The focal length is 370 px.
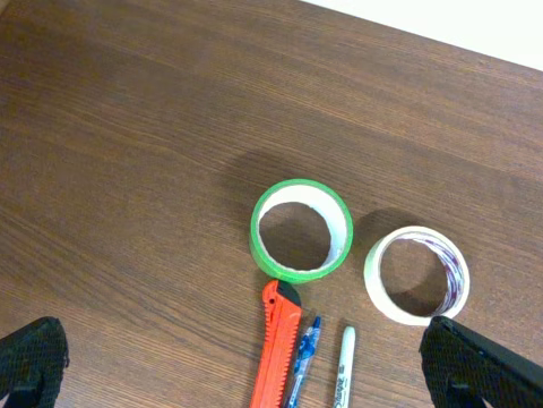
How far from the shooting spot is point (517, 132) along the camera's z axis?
431 millimetres

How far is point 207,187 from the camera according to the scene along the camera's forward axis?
15.06 inches

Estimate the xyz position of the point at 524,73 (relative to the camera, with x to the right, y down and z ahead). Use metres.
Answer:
(0.301, -0.156, 0.456)

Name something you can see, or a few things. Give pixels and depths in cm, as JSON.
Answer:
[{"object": "whitish tape roll", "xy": [416, 275], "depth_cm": 37.1}, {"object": "black marker", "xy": [344, 368], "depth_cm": 33.0}, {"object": "green tape roll", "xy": [302, 230], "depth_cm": 37.7}, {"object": "orange utility knife", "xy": [274, 347], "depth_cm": 32.5}, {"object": "blue pen", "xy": [303, 357], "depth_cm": 33.0}]

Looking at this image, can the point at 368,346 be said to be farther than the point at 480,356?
Yes

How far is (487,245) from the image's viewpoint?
0.39m

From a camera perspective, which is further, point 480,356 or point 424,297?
point 424,297

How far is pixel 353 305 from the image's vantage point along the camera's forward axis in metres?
0.36

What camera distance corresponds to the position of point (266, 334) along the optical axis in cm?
33.2

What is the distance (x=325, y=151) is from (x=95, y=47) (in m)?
0.30

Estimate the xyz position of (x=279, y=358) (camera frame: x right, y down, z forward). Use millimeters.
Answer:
(7, 136, 324)

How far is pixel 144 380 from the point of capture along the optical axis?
32.2 cm

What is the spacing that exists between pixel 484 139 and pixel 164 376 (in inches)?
16.39

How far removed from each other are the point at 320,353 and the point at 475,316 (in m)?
0.15

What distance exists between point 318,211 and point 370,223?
0.06 metres

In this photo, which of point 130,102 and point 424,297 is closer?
point 424,297

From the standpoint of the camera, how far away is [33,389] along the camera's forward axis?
79mm

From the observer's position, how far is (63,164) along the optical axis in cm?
37.8
